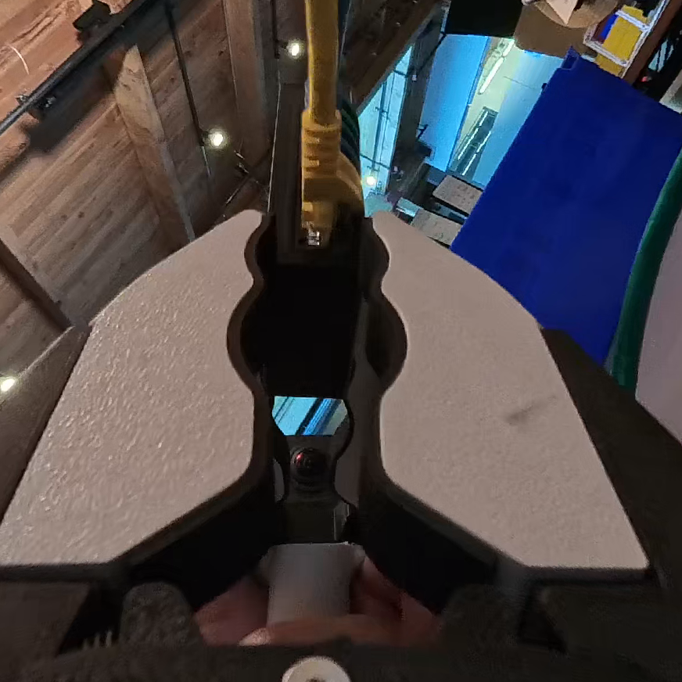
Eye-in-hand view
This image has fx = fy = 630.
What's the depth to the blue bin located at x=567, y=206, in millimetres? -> 394 millimetres
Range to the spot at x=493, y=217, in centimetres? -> 37.7 centimetres
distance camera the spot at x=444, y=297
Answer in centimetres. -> 10.2 centimetres
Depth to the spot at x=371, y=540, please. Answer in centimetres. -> 8.1 centimetres
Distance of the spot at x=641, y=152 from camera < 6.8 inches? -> No
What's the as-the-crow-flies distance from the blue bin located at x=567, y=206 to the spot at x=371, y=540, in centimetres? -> 36.0 centimetres
